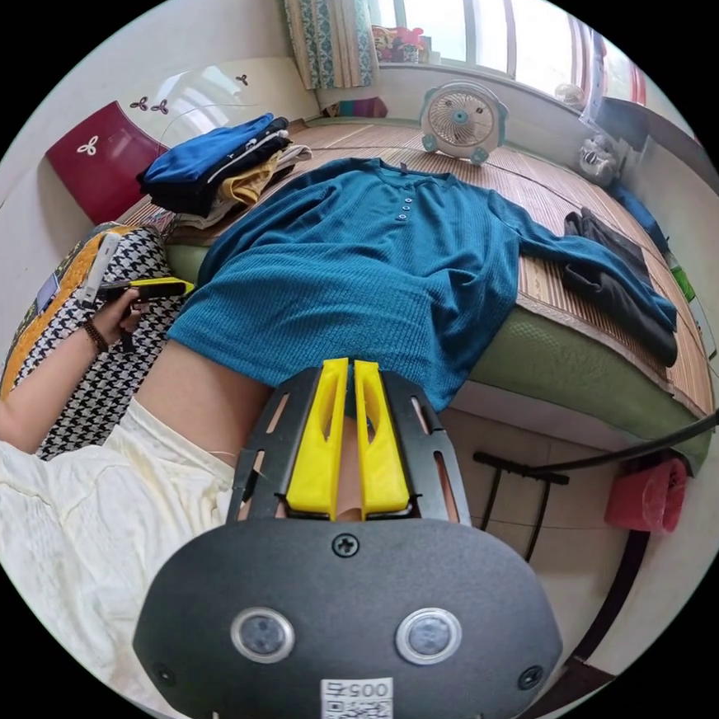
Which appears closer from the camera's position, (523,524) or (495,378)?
(495,378)

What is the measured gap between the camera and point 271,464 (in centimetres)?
6.6

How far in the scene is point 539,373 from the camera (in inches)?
11.10

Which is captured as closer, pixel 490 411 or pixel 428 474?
pixel 428 474

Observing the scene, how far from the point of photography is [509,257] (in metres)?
0.293

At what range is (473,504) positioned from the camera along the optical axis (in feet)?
1.709

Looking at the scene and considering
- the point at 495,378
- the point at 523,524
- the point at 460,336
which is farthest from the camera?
the point at 523,524

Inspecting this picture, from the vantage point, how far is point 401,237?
1.086 feet

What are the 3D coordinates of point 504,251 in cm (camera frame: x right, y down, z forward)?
(22.4, -16.9, 29.9)

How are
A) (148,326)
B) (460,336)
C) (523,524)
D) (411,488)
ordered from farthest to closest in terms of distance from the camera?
(523,524), (148,326), (460,336), (411,488)

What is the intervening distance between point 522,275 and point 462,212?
0.529ft

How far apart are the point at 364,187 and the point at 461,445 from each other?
68.6cm

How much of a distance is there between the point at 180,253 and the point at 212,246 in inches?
6.32

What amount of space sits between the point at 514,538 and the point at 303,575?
78.0cm

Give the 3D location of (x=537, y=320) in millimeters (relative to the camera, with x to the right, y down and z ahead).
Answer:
(243, -56, 262)

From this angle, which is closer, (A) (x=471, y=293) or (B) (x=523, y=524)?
(A) (x=471, y=293)

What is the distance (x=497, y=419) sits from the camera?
59.1cm

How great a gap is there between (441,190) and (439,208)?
9.4 cm

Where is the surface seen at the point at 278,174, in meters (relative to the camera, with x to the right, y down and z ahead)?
(-0.213, -0.496, 0.485)

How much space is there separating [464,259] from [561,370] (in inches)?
8.45

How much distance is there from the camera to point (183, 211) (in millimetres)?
360

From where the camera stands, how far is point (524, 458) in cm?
55.7

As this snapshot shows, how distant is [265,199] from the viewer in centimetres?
44.7
